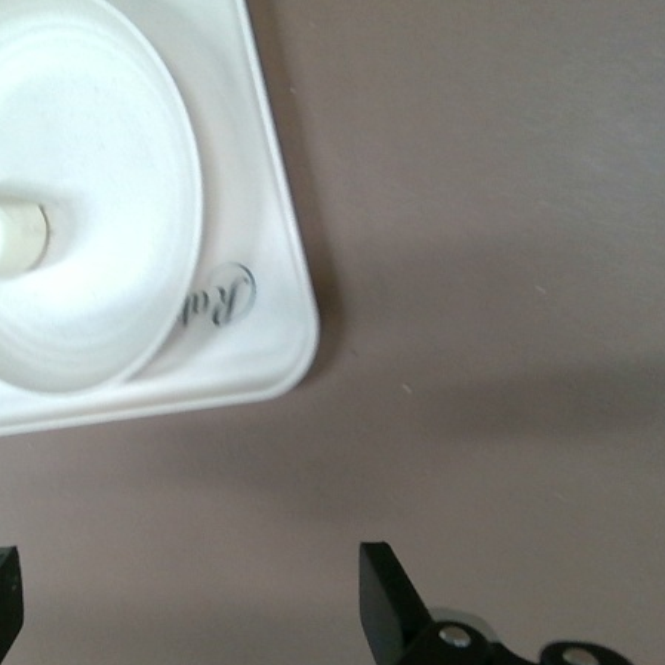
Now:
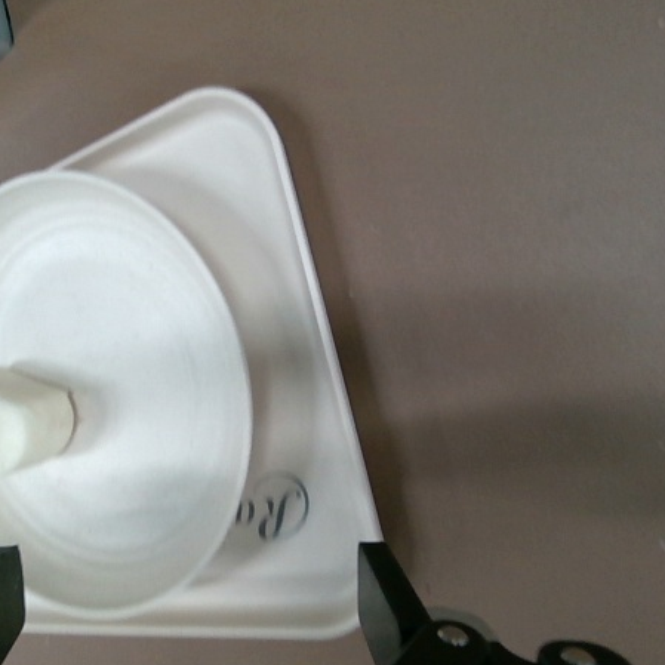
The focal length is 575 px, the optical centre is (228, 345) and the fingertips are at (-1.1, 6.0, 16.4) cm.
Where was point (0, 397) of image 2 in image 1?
out of view
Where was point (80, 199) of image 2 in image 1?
[46, 11]
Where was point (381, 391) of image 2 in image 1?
[319, 182]
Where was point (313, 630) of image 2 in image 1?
[259, 392]
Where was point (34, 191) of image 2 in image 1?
[1, 3]
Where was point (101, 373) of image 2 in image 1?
[70, 186]
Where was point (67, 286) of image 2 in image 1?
[36, 104]
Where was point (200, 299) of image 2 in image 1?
[159, 104]
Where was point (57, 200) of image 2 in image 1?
[23, 14]
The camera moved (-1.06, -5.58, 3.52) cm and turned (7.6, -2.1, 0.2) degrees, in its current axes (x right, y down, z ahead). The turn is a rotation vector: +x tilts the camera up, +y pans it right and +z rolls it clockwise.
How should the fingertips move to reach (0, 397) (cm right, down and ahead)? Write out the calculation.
In image 1: out of view, so can't triangulate
Depth by eye ≈ 26.1 cm
Right of the camera = (x - centre x) * depth / focal length = (0 - 228) * 26.1 / 575 = -10.3 cm
Down from the camera = (y - centre y) * depth / focal length = (397 - 345) * 26.1 / 575 = 2.4 cm
From the fingertips = (right, down, depth) - fingertips = (-10.3, 2.4, 26.1) - (-1.1, 6.0, 16.4) = (-9.2, -3.6, 9.7) cm
Would closing now pinch that exact spot? no
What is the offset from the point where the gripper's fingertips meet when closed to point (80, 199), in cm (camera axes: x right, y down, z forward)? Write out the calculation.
In image 1: (46, 11)
Lens distortion: small
With the camera's turn undone = (46, 11) rotated by (-7.6, 2.1, -0.2) degrees = (79, 110)
Disparity in y = 110 - 199 = -89 px
Pixels from centre = 110 - 345 = -235 px
Depth = (focal length * move down - pixels from centre * move ahead) / disparity = (575 * (-5.58) - (-235) * 3.52) / (-89) = (-3208.5 - (-827.2)) / (-89) = -2381.3 / (-89) = 26.8 cm
Right of the camera = (x - centre x) * depth / focal length = (80 - 228) * 26.8 / 575 = -6.9 cm
Down from the camera = (y - centre y) * depth / focal length = (199 - 345) * 26.8 / 575 = -6.8 cm
From the fingertips = (right, down, depth) - fingertips = (-6.9, -6.8, 26.8) - (-1.1, 6.0, 16.4) = (-5.8, -12.8, 10.4) cm
Would closing now pinch that exact spot? no
